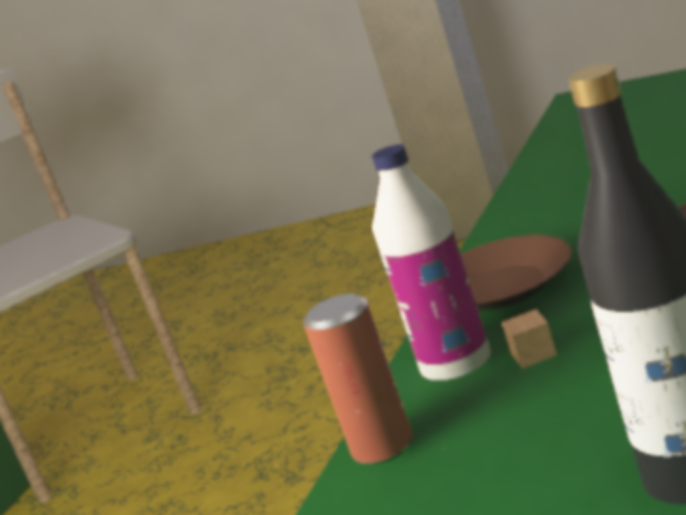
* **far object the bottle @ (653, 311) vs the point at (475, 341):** The point at (475, 341).
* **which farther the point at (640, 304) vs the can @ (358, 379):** The can @ (358, 379).
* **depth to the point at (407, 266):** 1.054 m.
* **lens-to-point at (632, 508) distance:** 0.824 m.
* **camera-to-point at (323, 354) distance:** 0.963 m.
